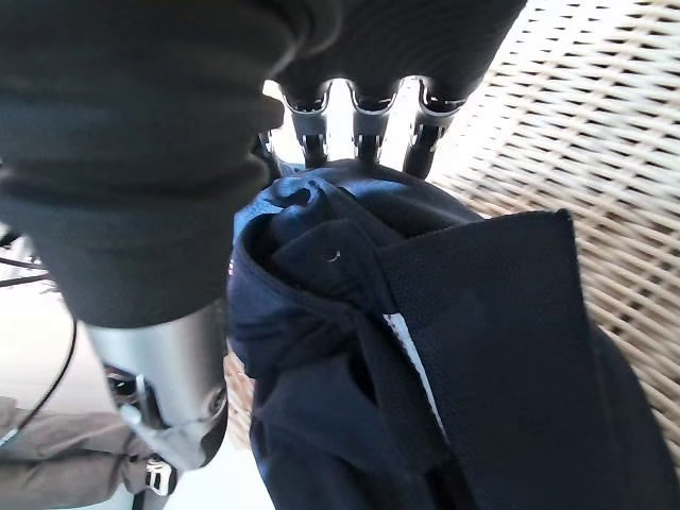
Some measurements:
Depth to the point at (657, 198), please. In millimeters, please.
About 157 millimeters.
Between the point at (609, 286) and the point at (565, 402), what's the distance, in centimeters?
About 13.1 centimeters.
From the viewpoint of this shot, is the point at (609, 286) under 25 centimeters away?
Yes.
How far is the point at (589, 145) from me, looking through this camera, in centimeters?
About 17.0 centimeters.
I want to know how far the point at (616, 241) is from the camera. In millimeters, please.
About 169 millimeters.
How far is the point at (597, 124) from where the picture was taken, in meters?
About 0.167 meters.
